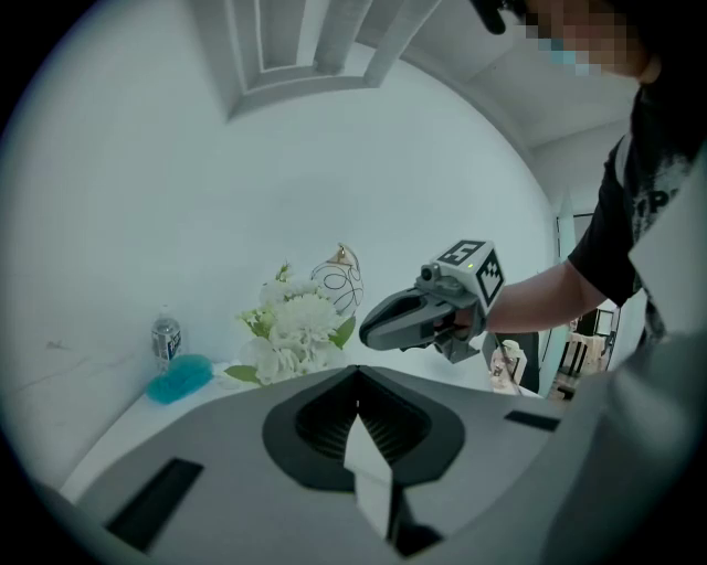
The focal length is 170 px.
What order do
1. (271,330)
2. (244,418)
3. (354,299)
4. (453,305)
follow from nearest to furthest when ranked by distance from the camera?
(244,418) < (271,330) < (453,305) < (354,299)

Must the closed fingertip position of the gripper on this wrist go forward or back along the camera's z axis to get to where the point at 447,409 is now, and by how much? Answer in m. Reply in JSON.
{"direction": "back", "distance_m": 0.060}

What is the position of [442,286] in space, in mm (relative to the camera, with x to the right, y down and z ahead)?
(111, 4, 197)

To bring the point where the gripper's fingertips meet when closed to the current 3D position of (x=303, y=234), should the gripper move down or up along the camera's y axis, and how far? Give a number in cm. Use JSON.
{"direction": "up", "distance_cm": 20.1}

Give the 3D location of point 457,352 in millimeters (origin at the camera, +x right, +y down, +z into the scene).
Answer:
(152, 102, 213)

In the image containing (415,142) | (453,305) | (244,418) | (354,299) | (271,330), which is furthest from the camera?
(415,142)

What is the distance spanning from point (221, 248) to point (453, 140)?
3.768ft

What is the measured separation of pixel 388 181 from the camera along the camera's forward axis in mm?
548

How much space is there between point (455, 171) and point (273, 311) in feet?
3.13

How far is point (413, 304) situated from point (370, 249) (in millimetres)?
353

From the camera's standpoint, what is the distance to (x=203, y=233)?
384 mm

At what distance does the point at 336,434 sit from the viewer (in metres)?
0.08

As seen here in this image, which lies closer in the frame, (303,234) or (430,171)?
(303,234)

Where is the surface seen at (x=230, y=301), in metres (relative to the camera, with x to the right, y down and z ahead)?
(-0.360, 0.053, 0.418)

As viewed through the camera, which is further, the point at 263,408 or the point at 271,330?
the point at 271,330

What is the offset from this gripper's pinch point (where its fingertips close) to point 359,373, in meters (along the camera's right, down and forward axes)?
(-0.005, 0.004, -0.011)

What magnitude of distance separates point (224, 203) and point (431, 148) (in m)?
0.86

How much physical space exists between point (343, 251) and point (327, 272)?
7.4 cm

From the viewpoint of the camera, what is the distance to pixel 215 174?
1.232 feet

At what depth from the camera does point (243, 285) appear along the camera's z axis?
43.2 cm

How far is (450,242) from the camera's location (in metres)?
0.66

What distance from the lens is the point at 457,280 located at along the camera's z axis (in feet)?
0.61

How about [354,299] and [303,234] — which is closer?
[354,299]

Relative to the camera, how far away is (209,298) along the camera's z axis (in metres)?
0.40

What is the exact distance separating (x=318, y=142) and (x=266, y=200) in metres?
0.27

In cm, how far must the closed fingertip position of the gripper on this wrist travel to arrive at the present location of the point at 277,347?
7.4

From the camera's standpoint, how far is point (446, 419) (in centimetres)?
4.4
